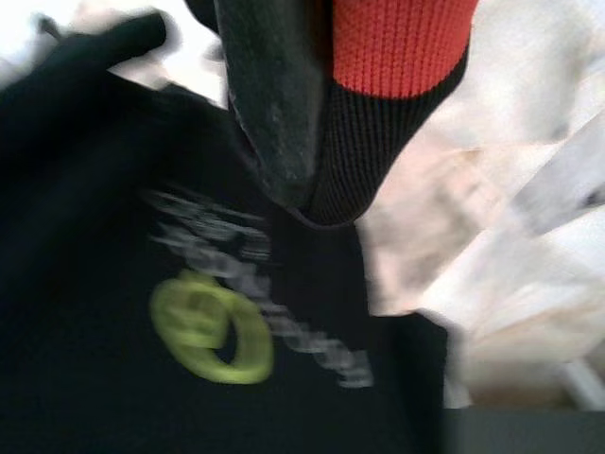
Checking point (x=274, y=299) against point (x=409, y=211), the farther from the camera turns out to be point (x=409, y=211).
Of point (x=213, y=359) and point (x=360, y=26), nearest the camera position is point (x=360, y=26).
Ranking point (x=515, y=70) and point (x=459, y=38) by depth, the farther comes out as point (x=515, y=70).
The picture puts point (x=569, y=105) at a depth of 75.2 cm.
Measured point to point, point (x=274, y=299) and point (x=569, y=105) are 81.1 cm apart.
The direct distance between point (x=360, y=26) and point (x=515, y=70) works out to 81.2 cm.
